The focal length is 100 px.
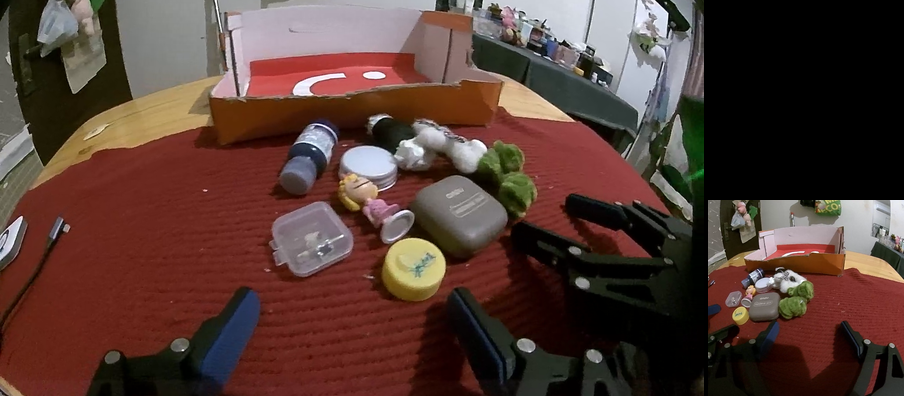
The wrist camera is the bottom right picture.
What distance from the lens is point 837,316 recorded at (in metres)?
0.13

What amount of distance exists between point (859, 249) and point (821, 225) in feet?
2.14

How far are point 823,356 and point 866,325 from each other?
0.244 ft

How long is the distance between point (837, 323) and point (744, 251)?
1610mm

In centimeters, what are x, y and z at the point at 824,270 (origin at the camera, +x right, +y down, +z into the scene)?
(4.0, -6.1, 19.9)

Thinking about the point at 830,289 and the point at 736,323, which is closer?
the point at 736,323

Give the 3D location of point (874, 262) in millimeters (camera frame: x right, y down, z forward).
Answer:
(290, -151, 311)

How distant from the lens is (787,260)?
0.19 meters

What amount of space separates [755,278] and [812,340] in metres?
0.17

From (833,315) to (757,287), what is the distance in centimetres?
14.7

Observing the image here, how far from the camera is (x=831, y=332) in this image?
0.11 m

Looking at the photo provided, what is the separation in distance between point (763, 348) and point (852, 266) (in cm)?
29.9

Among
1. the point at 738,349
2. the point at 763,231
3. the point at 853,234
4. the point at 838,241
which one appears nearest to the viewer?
the point at 738,349

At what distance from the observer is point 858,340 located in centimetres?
7.2

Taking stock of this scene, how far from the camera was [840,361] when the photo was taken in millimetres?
84

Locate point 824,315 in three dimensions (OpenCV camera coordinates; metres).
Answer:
(0.026, 0.025, 0.132)

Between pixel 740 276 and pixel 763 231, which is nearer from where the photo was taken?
pixel 740 276

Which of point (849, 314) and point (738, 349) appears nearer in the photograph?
point (738, 349)

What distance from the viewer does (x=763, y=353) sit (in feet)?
0.23

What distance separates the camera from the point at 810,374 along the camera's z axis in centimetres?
7.6

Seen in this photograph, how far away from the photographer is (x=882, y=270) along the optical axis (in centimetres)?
26.0

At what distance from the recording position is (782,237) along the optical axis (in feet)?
1.15

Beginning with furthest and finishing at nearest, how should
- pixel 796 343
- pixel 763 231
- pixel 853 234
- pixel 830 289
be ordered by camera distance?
pixel 853 234, pixel 763 231, pixel 830 289, pixel 796 343
